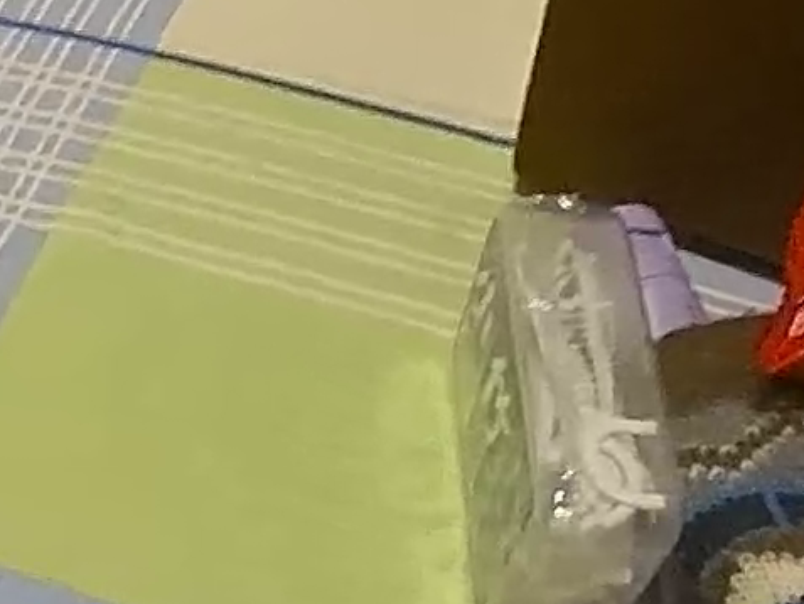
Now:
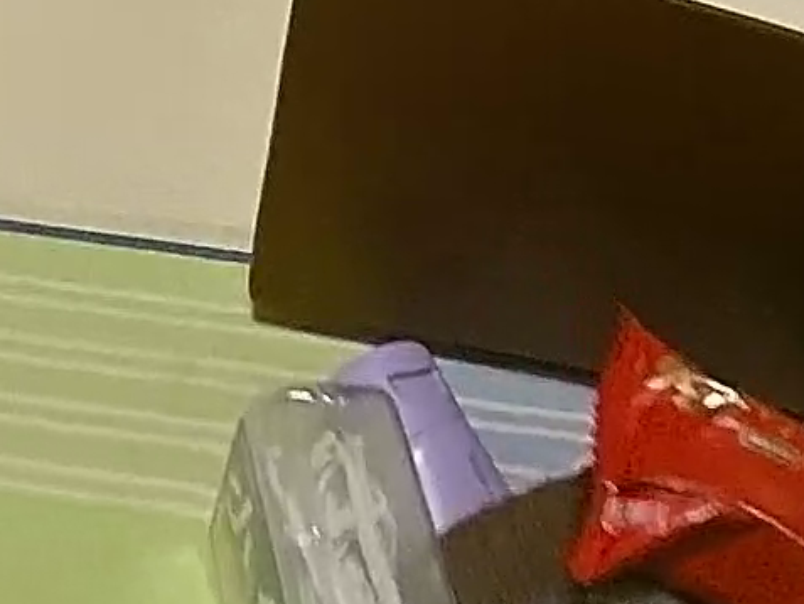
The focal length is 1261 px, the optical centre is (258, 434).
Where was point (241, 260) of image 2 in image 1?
[510, 144]
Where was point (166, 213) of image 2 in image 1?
[450, 102]
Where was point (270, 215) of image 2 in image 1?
[538, 87]
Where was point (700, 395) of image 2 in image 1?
out of view
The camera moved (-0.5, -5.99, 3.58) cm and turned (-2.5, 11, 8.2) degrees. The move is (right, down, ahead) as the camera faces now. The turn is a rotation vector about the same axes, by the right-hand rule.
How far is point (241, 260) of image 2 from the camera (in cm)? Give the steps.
Match in image 1: (510, 144)
Lens distortion: too large to triangulate
Estimated depth ≈ 32.3 cm
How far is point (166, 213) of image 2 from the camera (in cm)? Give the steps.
Match in image 1: (450, 102)
Lens distortion: too large to triangulate
Estimated depth ≈ 32.8 cm
